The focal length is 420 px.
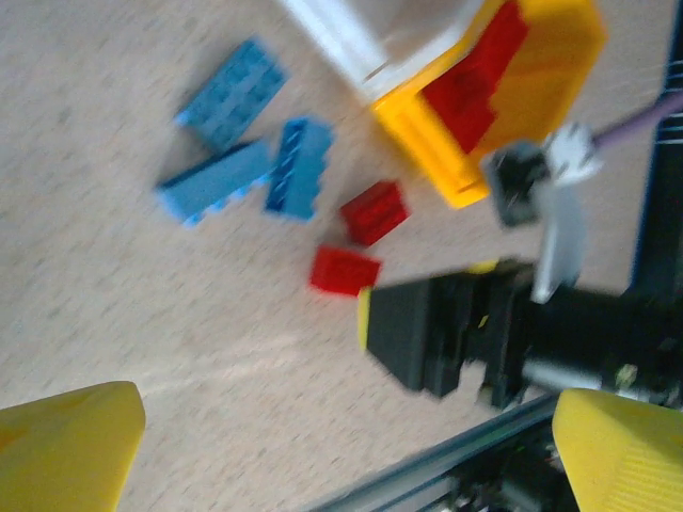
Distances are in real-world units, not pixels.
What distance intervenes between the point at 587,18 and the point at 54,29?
0.365 meters

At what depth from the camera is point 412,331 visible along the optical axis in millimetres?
197

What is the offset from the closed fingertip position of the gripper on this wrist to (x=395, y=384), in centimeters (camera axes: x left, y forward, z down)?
(-4.8, 28.6, 8.4)

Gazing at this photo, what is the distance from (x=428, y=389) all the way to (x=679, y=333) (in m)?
0.104

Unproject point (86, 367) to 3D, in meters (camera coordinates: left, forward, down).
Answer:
(0.146, 0.236, 0.064)

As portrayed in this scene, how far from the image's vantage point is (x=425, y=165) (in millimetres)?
316

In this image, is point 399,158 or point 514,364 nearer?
point 514,364

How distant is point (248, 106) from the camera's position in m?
0.243

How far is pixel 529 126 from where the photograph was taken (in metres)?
0.333

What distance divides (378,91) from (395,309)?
148 mm

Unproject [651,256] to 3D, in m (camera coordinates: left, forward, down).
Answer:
(-0.476, 0.631, 0.002)

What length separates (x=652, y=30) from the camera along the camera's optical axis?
53.3 cm

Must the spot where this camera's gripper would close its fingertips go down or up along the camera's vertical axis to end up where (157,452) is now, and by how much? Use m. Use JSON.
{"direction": "down", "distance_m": 0.094}

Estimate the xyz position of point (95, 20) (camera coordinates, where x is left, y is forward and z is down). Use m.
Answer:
(0.126, 0.210, -0.120)

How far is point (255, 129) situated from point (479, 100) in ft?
0.630

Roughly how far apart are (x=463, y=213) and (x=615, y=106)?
0.979 feet

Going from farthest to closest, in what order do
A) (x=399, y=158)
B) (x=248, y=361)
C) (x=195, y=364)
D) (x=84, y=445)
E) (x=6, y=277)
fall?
(x=399, y=158), (x=248, y=361), (x=195, y=364), (x=6, y=277), (x=84, y=445)

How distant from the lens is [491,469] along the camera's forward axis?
0.477 metres

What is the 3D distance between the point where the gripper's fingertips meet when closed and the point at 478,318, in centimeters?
11.5

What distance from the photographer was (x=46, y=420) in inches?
2.80

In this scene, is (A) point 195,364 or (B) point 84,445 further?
(A) point 195,364

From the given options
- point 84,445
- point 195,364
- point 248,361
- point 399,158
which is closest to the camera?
point 84,445

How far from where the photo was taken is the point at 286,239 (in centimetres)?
29.3

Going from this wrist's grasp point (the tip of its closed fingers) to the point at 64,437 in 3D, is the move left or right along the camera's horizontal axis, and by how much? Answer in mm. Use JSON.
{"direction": "left", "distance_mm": 48}

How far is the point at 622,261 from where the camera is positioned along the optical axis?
60.4 centimetres

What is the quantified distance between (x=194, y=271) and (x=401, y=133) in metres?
0.170

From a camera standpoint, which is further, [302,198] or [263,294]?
[263,294]
